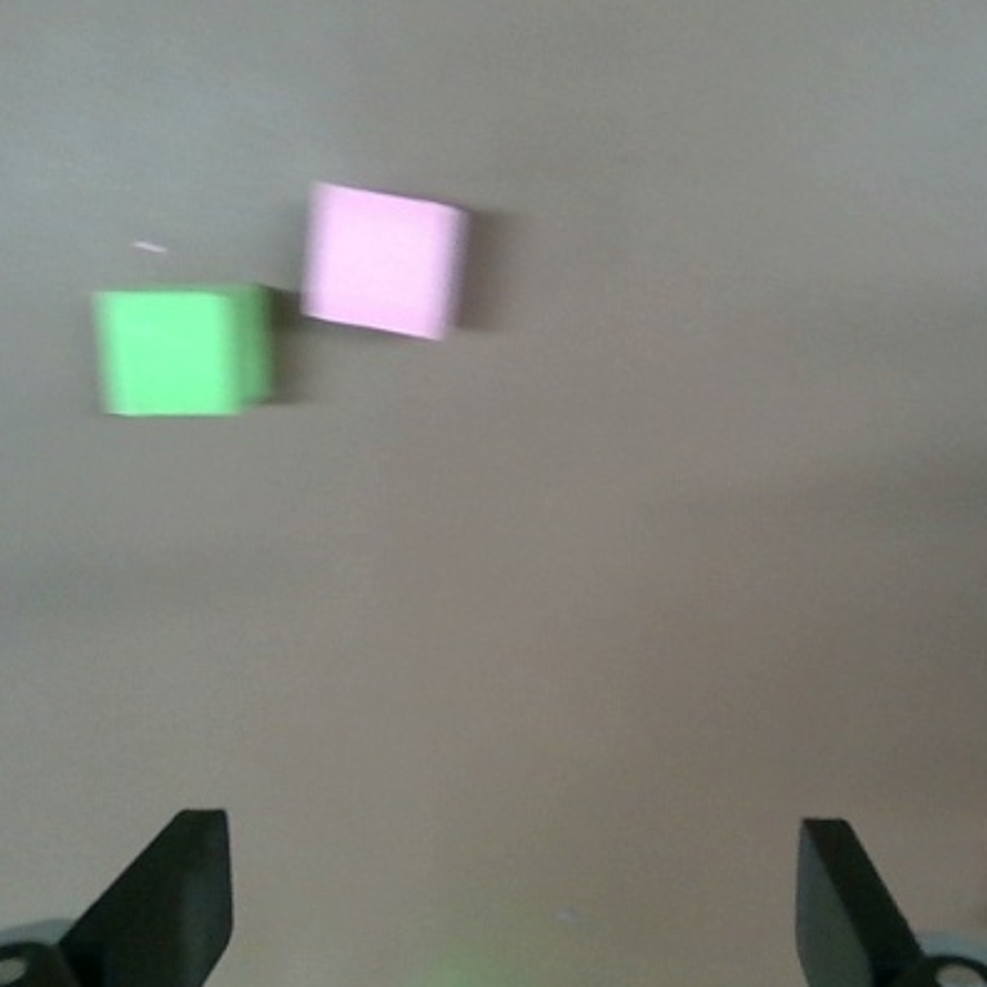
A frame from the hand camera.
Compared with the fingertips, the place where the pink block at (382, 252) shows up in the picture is higher.
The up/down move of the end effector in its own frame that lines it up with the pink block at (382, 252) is 0.15 meters up.
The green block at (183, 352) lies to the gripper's left.
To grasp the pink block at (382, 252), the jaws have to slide left.
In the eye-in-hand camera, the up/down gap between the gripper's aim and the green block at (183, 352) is 0.11 meters up.
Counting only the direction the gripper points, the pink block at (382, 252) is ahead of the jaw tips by 0.31 meters.
